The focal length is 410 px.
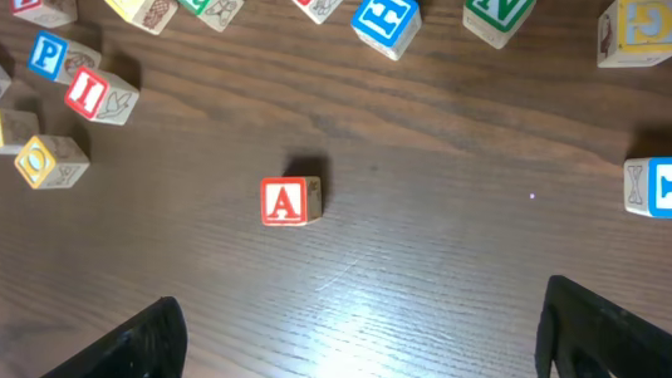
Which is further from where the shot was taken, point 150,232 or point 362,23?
point 150,232

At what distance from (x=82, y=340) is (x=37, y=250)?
84 millimetres

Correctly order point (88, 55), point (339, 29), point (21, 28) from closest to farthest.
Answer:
point (339, 29)
point (88, 55)
point (21, 28)

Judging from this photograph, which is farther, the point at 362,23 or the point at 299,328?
the point at 299,328

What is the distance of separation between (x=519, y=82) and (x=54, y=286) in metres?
0.385

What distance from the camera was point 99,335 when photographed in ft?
1.090

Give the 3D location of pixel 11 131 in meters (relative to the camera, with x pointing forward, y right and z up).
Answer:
(0.321, -0.250, 0.045)

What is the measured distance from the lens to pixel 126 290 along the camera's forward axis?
0.323 metres

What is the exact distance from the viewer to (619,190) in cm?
22.6

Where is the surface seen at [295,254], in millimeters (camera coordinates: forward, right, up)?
(283, -27, -45)

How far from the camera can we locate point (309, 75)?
275 mm

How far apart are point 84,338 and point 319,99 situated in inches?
10.60

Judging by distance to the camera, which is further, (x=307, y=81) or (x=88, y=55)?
(x=88, y=55)

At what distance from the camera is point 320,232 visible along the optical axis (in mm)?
277

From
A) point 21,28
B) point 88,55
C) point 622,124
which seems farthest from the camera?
point 21,28

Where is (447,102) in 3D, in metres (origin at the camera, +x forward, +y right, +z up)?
(0.250, 0.070, 0.054)

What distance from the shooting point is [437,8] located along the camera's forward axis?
25.0 cm

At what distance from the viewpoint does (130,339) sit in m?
0.077

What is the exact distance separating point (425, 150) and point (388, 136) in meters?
0.025

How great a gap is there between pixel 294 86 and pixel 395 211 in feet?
0.358

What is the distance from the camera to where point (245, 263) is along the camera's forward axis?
294mm

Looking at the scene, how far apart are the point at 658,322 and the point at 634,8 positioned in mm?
171

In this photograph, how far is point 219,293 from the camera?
0.300 metres
